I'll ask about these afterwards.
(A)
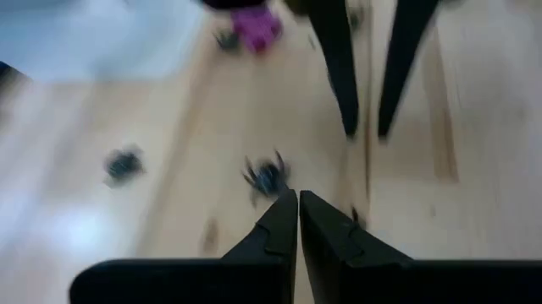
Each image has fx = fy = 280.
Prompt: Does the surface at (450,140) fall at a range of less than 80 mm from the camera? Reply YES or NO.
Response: NO

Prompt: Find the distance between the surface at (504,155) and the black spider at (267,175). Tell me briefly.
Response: About 125 mm, straight-line.

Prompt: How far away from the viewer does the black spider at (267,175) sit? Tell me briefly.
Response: Close to 161 mm.

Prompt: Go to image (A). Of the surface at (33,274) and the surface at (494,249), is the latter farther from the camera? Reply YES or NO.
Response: NO

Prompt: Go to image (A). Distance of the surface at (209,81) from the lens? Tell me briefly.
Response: Looks like 215 mm.

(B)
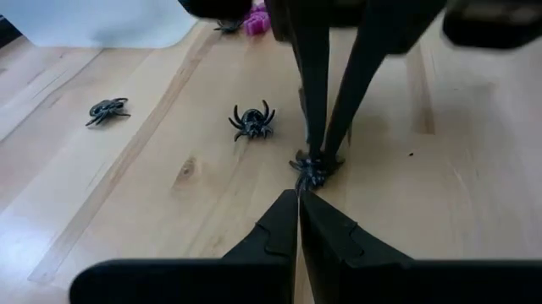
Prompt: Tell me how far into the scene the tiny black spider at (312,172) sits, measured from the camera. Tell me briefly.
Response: It's about 134 mm away.

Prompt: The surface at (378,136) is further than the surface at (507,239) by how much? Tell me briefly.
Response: by 41 mm

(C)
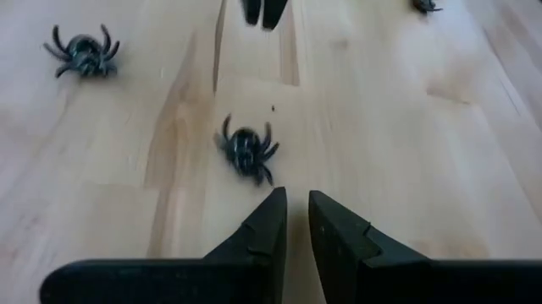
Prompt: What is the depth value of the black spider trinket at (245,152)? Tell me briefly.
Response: The depth is 113 mm.

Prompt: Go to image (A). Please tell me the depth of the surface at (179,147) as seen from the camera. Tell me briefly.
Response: 189 mm.

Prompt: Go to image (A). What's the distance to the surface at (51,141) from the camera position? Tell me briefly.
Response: Around 223 mm.

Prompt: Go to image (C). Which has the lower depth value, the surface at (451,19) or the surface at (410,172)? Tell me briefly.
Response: It's the surface at (410,172).

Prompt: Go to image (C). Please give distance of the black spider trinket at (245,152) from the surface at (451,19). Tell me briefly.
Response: It comes to 233 mm.

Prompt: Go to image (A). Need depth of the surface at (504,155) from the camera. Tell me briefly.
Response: Its depth is about 140 mm.

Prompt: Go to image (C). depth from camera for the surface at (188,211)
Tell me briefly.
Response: 100 mm from the camera.

